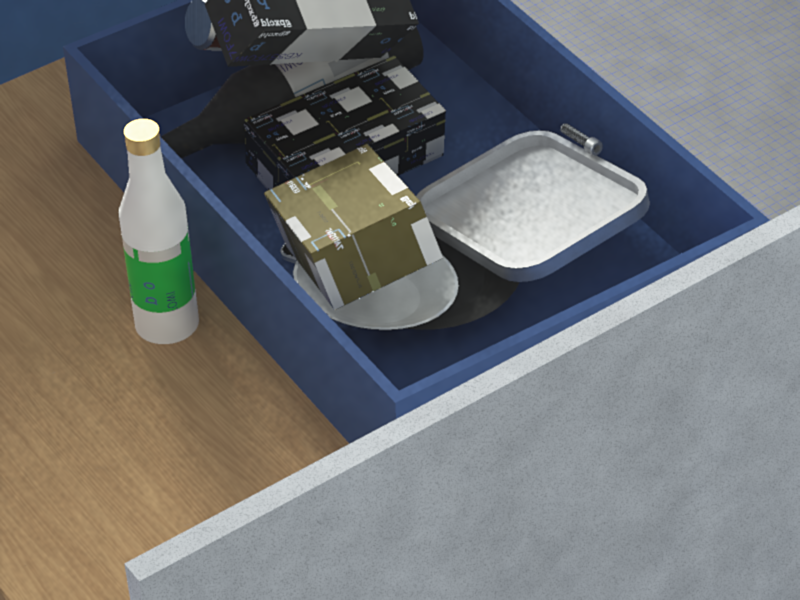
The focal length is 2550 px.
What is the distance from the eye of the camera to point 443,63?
104.31 inches

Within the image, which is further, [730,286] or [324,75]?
[324,75]

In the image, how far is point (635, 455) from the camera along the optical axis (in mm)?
2034

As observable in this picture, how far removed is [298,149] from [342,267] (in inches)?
10.33

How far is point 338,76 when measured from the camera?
2543 millimetres

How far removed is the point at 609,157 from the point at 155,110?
1.565 feet

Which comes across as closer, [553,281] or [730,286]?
[730,286]

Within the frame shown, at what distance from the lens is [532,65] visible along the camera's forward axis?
252.4 centimetres

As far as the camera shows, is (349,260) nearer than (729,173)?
Yes

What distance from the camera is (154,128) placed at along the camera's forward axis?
2.225m

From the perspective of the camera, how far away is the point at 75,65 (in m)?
2.490

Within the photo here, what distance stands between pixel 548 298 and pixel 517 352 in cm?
21.2

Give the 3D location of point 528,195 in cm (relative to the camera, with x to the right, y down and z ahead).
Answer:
(12.2, -9.9, 241.1)

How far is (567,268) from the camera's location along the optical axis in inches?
94.95

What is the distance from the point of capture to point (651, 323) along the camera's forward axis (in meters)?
1.943

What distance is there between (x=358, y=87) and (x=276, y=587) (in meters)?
0.788

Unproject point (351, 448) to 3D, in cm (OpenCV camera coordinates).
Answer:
(-3.5, 10.7, 183.3)
